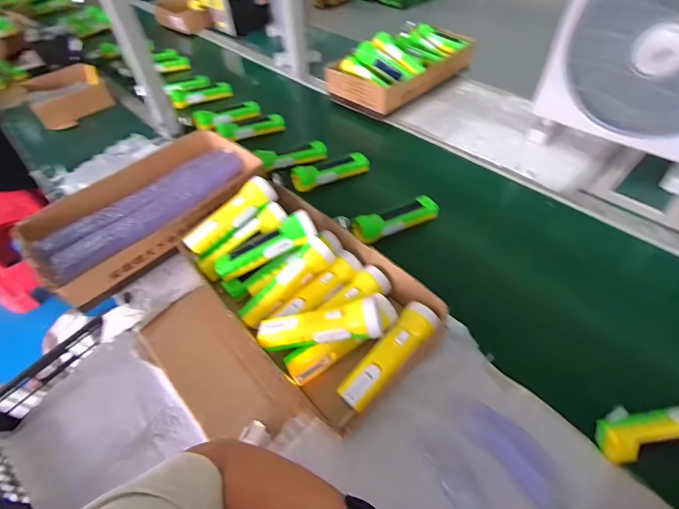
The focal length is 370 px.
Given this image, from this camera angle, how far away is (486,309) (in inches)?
45.11

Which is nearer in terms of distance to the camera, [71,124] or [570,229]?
[570,229]

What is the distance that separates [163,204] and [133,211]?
5.4 centimetres

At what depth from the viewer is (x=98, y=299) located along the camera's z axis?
24.01 inches

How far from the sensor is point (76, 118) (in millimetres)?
1095

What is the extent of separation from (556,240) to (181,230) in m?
0.925

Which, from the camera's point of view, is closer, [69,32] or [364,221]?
[364,221]

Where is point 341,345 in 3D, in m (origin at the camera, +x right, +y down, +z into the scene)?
(0.003, 0.125, 0.516)

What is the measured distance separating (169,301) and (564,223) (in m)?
0.953

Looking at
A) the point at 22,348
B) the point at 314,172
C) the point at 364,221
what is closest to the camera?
the point at 364,221

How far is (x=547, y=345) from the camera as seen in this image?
3.453ft

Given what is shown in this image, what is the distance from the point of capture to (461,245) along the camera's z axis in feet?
3.718

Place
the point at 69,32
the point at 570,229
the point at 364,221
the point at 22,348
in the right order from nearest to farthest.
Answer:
the point at 364,221 < the point at 570,229 < the point at 69,32 < the point at 22,348

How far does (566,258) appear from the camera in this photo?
995 millimetres

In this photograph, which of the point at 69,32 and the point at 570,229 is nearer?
the point at 570,229

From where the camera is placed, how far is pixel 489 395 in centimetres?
48.0

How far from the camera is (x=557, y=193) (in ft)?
2.460

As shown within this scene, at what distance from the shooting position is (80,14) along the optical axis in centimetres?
177.1

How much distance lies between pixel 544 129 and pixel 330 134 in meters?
0.614

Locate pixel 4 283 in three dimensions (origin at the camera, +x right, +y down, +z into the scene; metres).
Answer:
(-1.279, 0.109, 1.428)

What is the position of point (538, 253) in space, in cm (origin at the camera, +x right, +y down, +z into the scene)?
(55.3, -0.3, 104.1)

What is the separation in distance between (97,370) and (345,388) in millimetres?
881

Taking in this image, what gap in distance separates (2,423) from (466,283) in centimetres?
126.4
